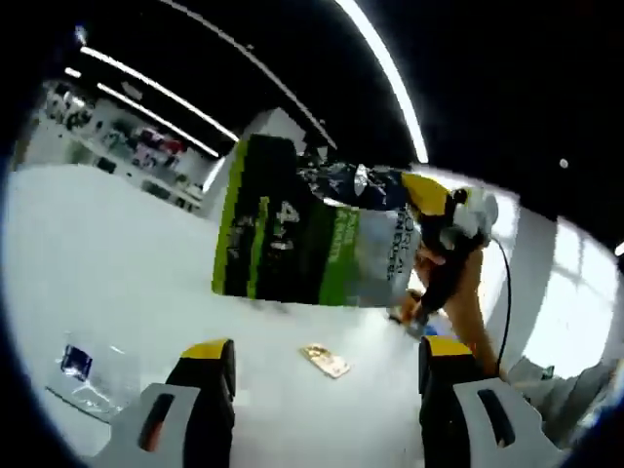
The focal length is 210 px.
front-most of pixel (x=410, y=90), pixel (x=240, y=235):
pixel (x=240, y=235)
lens-to-pixel (x=249, y=128) distance:
282.9 centimeters
distance between pixel (x=241, y=280) and pixel (x=410, y=90):
246.8 centimeters
